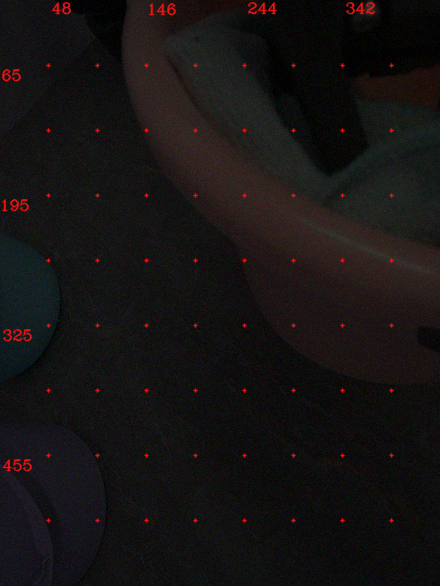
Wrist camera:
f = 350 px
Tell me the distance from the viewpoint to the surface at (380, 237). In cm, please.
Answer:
About 6.5 cm.
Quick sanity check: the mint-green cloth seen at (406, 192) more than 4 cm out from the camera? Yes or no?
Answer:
Yes.
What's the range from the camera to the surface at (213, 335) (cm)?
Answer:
About 32.7 cm.
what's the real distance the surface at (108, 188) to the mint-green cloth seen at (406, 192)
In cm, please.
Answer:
About 40.7 cm.
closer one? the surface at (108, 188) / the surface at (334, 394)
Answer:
The surface at (334, 394).
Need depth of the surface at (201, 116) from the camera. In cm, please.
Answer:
About 8.4 cm.
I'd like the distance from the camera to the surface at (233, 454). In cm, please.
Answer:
About 29.2 cm.
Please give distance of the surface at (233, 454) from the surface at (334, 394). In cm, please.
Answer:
About 9.6 cm.
